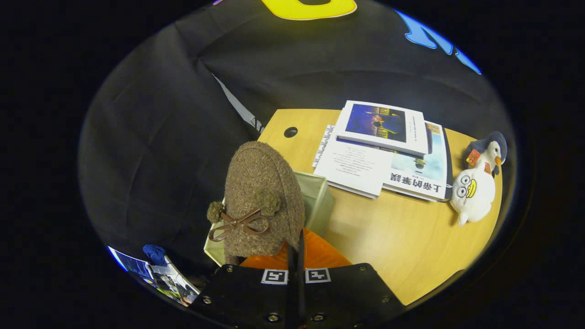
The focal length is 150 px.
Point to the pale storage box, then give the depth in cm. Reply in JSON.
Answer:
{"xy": [319, 197], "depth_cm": 23.0}

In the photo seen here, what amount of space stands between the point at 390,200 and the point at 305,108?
21.85 inches

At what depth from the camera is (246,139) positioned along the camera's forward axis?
0.898 metres

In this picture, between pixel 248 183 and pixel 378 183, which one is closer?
pixel 248 183

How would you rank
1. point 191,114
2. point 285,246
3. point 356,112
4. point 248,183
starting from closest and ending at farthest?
point 285,246, point 248,183, point 356,112, point 191,114

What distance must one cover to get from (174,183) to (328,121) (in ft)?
2.602

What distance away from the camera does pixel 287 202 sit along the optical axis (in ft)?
0.395

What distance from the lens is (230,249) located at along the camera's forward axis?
10.2 cm

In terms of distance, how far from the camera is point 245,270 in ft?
0.208

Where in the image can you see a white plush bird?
(475, 187)

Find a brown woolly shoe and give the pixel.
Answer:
(262,192)

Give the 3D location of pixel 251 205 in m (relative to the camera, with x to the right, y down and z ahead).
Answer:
(-0.038, 0.033, 0.116)

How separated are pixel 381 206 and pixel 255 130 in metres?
0.906

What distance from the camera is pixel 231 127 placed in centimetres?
78.6

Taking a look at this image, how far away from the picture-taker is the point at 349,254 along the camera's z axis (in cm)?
29.7

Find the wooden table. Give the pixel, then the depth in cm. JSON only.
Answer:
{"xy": [402, 237], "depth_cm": 26.6}

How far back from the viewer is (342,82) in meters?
0.462

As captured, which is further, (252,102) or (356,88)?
(252,102)

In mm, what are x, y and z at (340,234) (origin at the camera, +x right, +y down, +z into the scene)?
(107, 184, 333)

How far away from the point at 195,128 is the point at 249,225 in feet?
2.482

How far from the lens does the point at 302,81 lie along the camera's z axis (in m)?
0.523
